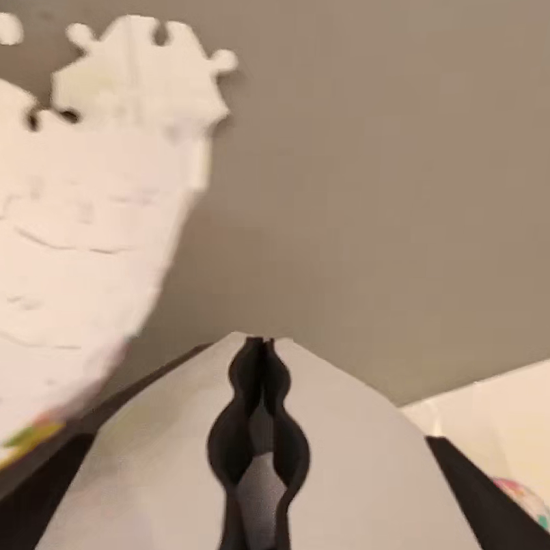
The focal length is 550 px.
**Question:** What is the depth separation between pixel (133, 448) and pixel (499, 172), the farther of the two? No need to be exact. Use a full sentence.
**Answer:** The range offset of pixel (499, 172) beyond pixel (133, 448) is 86 mm.

**Question:** What is the depth separation between pixel (8, 349) and pixel (109, 104), the farther of the two? No need to be exact. Use a full sentence.
**Answer:** The range offset of pixel (109, 104) beyond pixel (8, 349) is 61 mm.

**Question:** Guess how far pixel (444, 481) is from the lens. No need to be exact. Use a full sentence.
**Answer:** The depth of pixel (444, 481) is 81 mm.

**Question:** Estimate the camera's range to pixel (285, 445). No need to be exact. Use a full sentence.
**Answer:** The distance between the lens and pixel (285, 445) is 99 mm.

**Question:** What depth does the camera see pixel (109, 459) at? No need to be exact. Use a full sentence.
**Answer:** Pixel (109, 459) is at a depth of 83 mm.

**Question:** I need the actual distance from pixel (444, 481) to pixel (109, 104), not the on-screen one. No need to be exact. Use a full sentence.
**Answer:** Pixel (444, 481) and pixel (109, 104) are 132 mm apart.

